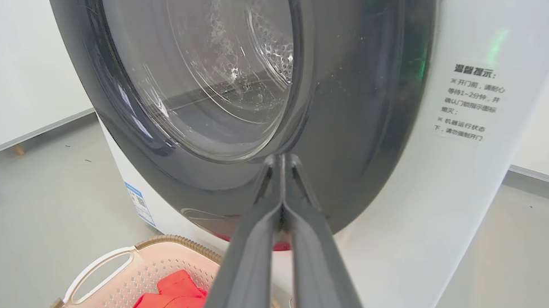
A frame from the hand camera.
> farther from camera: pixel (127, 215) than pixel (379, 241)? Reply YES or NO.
YES
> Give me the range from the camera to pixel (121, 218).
Depth: 67cm.
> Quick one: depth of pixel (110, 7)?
Close to 33cm.
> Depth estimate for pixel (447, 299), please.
It's 50cm away.
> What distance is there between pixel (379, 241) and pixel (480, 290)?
It comes to 42cm.
